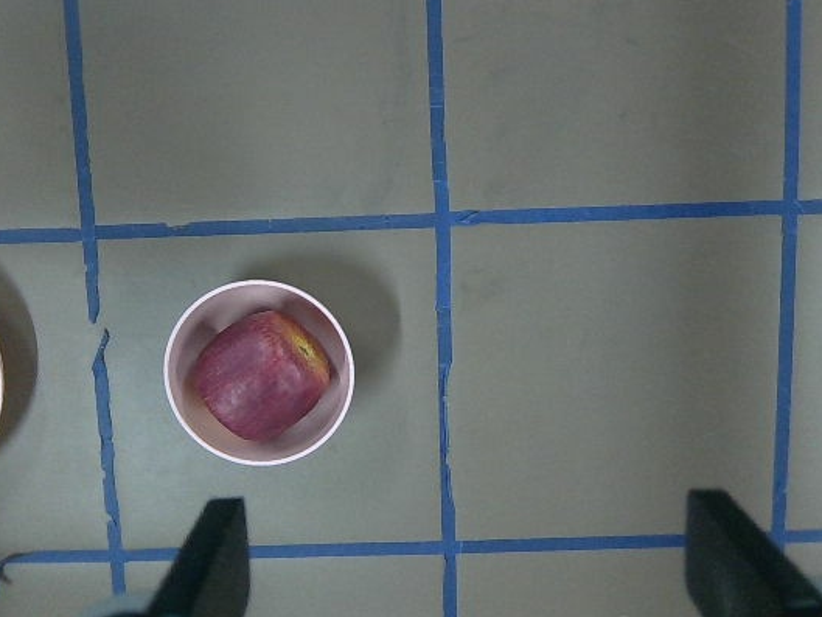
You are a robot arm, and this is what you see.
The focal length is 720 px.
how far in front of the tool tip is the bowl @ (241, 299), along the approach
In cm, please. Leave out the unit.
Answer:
32.5
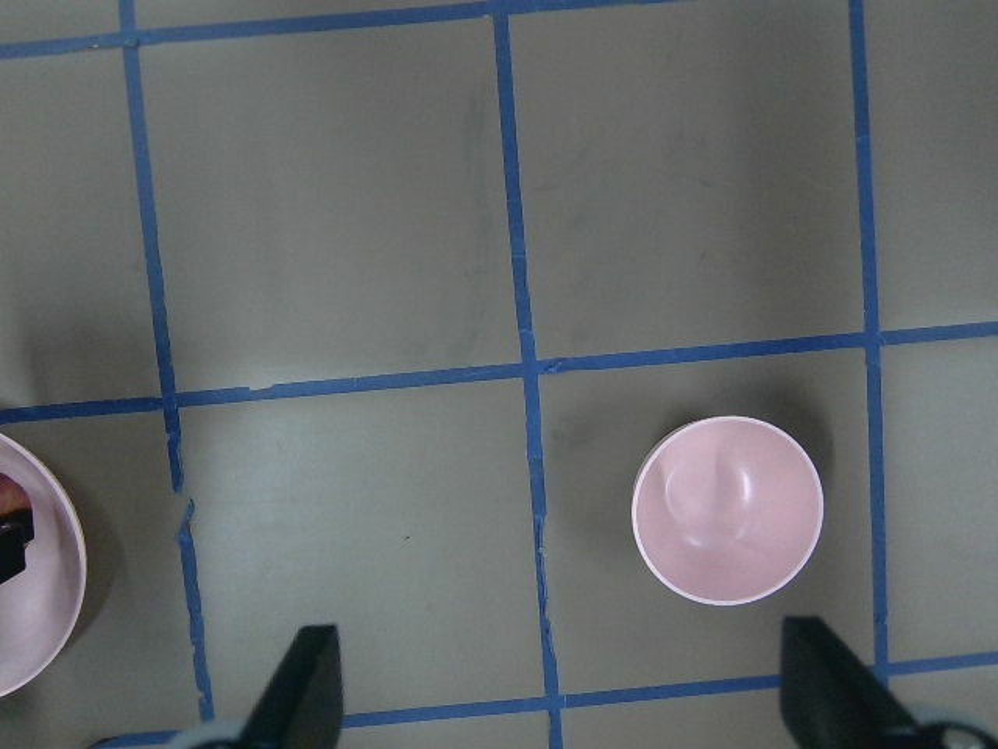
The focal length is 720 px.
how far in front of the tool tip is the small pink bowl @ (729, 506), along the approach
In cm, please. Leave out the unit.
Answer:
33.7
